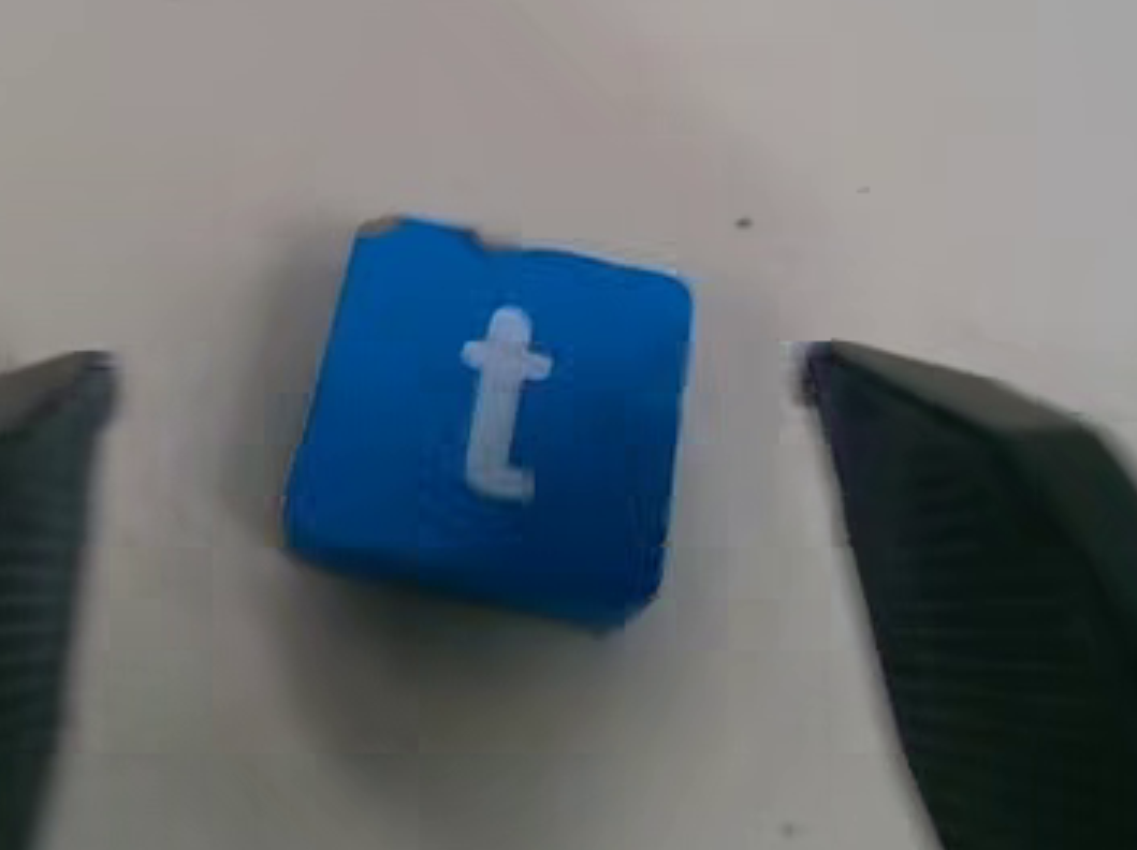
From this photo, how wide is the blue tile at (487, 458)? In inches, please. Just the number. 1.2
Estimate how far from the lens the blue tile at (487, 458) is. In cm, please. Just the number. 10.6
